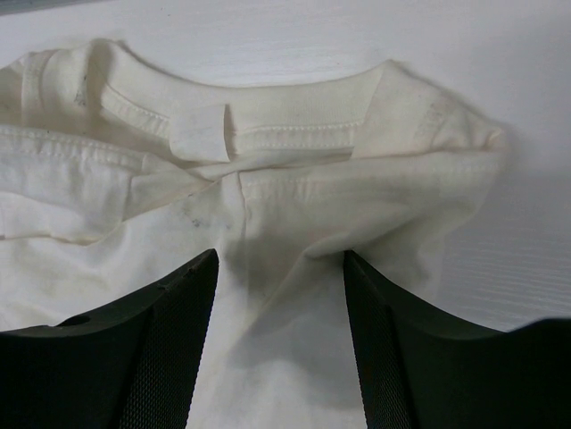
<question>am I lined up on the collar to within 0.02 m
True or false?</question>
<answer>false</answer>
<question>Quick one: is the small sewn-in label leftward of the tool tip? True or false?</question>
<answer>true</answer>
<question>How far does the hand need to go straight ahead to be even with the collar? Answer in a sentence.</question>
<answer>In the pointing direction, the distance still to close between the jaws and the collar is 0.042 m.</answer>
